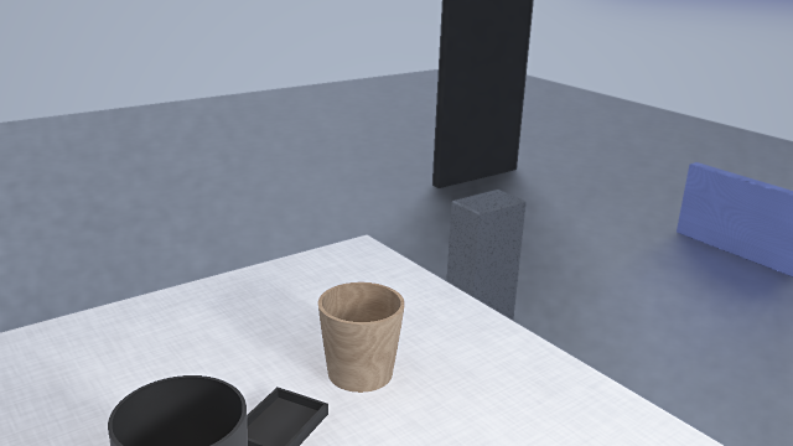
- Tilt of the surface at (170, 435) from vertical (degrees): 4
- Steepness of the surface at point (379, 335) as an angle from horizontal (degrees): 84
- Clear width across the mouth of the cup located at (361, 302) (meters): 0.066
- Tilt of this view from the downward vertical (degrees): 67
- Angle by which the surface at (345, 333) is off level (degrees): 84
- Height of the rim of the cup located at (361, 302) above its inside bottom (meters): 0.064
